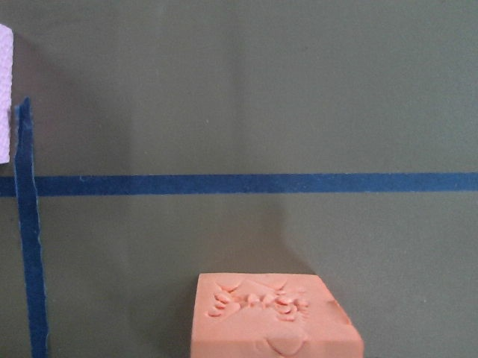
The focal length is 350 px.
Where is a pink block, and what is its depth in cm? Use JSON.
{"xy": [249, 315], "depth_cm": 13.7}
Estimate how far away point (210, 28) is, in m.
0.160
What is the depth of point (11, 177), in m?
0.163
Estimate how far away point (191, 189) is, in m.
0.170
